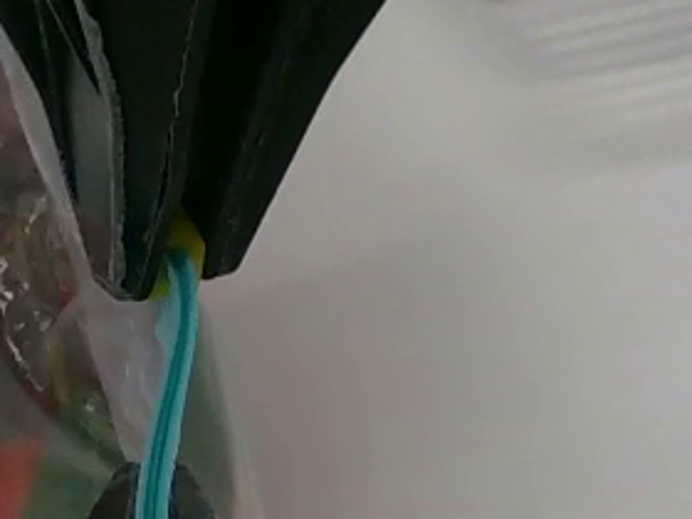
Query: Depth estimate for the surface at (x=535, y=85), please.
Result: About 477 millimetres.
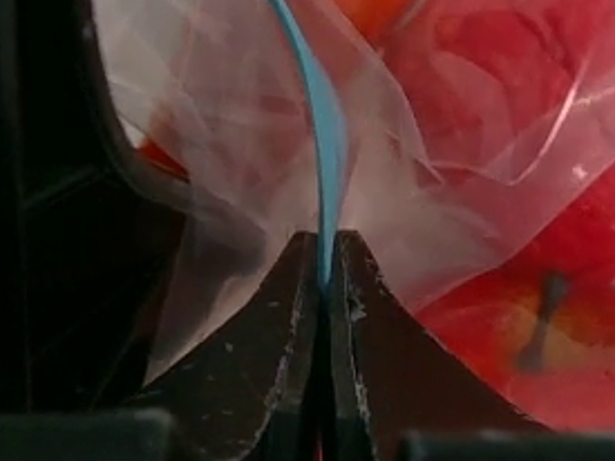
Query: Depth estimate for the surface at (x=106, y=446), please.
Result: About 35 millimetres.
